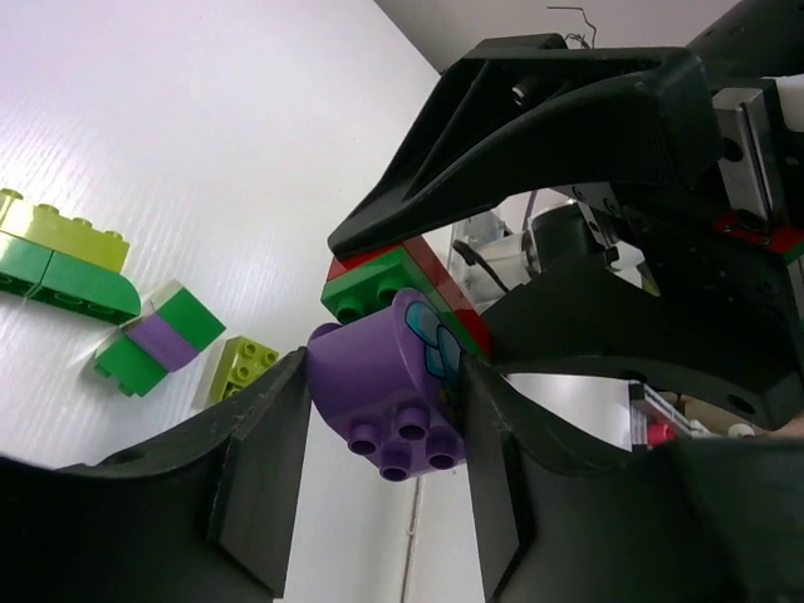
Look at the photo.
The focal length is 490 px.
Q1. Slicing the image top to bottom at a point between the purple brick at (383, 369) and the green brick at (182, 310), would the green brick at (182, 310) be in the left or right half?
A1. left

Q2. A person faces the camera. To push the green brick at (182, 310) toward the purple brick at (383, 369), which way should they slide it, their right or left?
A2. left

